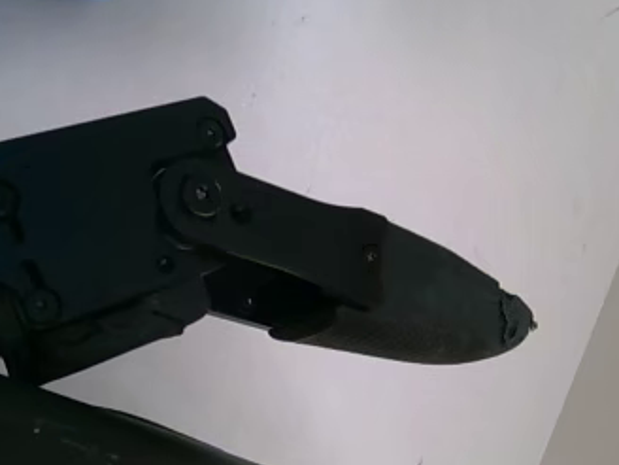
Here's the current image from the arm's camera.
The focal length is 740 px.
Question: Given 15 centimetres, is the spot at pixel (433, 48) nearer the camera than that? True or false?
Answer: False.

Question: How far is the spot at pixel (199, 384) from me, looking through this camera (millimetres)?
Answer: 256 millimetres.

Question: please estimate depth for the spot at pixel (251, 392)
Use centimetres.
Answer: 28.0 centimetres.

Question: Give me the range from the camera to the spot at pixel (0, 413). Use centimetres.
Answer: 6.3 centimetres.

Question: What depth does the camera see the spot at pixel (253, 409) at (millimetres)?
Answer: 282 millimetres.

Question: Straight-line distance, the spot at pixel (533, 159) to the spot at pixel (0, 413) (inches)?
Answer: 17.3 inches.

